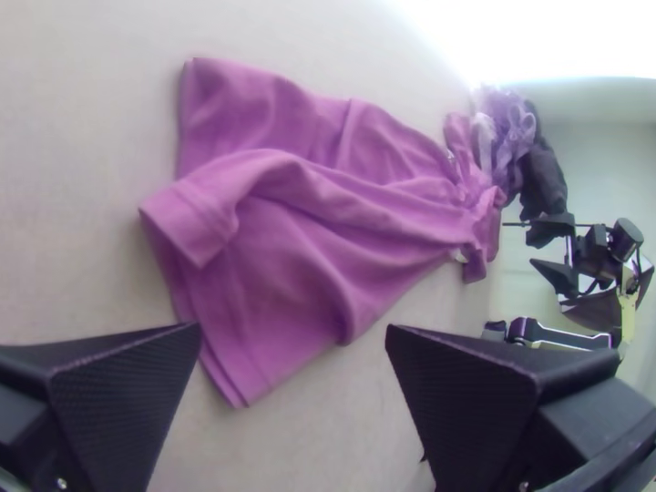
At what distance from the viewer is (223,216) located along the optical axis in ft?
0.370

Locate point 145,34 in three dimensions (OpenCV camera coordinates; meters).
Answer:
(-0.087, -0.108, 0.110)

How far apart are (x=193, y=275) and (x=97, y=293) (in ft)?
0.150

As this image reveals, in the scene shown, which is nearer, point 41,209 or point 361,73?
point 41,209

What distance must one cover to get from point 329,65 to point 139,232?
0.627ft

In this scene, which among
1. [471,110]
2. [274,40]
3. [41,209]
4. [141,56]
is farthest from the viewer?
[471,110]

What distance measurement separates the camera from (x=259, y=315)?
0.156 meters

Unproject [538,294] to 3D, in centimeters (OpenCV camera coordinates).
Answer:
(142.4, 31.3, 175.6)

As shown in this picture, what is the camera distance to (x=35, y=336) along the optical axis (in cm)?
8.1

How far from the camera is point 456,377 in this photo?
0.223 feet

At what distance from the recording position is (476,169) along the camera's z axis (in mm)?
511

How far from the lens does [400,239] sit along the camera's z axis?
9.83 inches

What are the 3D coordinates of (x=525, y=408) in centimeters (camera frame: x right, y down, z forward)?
(3.9, 3.0, 4.5)

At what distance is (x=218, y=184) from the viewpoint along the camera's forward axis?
117mm

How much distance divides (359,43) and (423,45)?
0.717 feet

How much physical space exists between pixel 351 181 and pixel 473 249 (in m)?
0.318

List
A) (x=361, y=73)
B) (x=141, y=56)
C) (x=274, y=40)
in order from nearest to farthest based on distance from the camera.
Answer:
1. (x=141, y=56)
2. (x=274, y=40)
3. (x=361, y=73)

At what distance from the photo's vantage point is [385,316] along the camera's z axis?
28.9cm

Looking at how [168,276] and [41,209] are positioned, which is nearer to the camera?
[41,209]

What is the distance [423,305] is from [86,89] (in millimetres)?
373

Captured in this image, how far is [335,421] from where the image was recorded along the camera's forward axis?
23.5 centimetres

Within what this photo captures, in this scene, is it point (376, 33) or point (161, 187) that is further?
point (376, 33)

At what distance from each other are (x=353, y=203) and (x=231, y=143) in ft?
0.262
